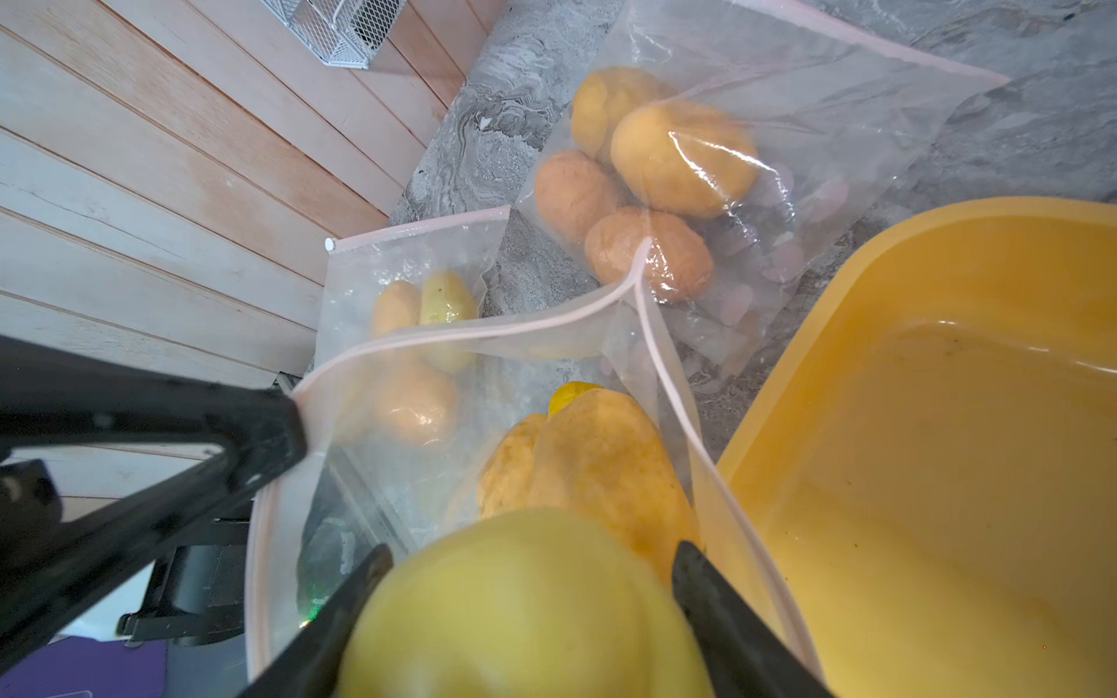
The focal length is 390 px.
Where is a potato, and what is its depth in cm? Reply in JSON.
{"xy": [680, 263], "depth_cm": 24.4}
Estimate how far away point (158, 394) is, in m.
0.08
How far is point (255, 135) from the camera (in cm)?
49.1
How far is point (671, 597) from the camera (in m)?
0.07
